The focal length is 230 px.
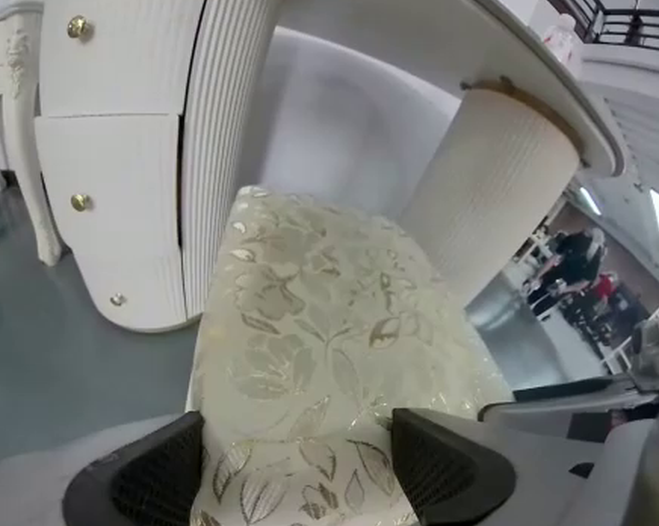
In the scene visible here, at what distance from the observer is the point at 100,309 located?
1.235 feet

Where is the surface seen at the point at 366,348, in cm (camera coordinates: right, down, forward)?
(2.1, 4.5, 11.7)

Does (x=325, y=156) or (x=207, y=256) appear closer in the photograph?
(x=207, y=256)

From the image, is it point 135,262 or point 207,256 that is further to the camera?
point 207,256

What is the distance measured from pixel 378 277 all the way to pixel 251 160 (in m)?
0.776

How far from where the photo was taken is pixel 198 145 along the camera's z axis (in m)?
0.293

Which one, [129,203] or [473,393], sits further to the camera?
[129,203]

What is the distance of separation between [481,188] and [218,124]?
468 mm

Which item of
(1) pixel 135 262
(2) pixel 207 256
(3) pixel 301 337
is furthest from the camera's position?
(2) pixel 207 256

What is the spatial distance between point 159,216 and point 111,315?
0.314 meters

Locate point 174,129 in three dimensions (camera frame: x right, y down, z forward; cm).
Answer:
(-19.5, -18.6, 24.7)

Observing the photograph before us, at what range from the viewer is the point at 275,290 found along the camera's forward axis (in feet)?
0.395

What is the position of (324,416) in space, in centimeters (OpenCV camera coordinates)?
(-0.1, 6.6, 8.6)

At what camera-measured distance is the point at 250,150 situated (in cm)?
74.5

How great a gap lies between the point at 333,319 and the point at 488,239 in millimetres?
468

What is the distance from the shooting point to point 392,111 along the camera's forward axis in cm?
71.1

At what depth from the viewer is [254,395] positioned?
0.273ft

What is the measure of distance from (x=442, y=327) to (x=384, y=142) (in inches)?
30.78

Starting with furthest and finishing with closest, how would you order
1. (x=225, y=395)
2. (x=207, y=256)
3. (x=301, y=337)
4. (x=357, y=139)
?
(x=357, y=139), (x=207, y=256), (x=301, y=337), (x=225, y=395)

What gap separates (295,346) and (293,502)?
0.067m

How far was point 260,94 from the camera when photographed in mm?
646

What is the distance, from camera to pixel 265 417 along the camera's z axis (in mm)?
77

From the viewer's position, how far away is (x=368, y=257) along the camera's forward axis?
0.168m
